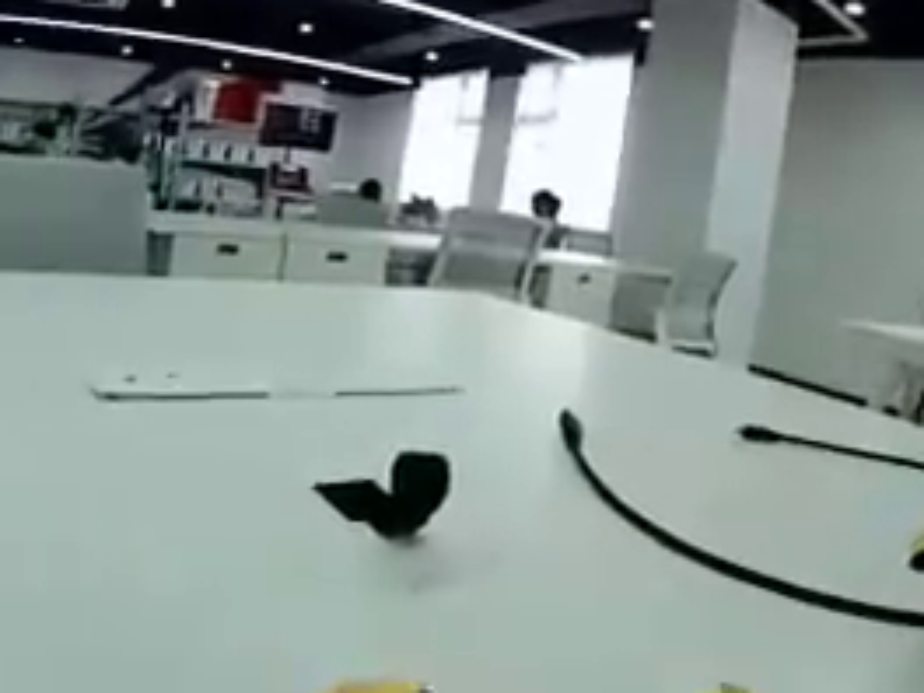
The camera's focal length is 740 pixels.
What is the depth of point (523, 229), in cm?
301.7
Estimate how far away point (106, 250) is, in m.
1.036
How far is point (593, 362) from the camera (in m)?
0.816
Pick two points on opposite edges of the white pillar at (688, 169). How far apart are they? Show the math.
Physical size ≈ 100.0 cm
Endpoints: (625, 160), (774, 182)
Apparent size = √((774 - 625)² + (182 - 160)²) = 151 px
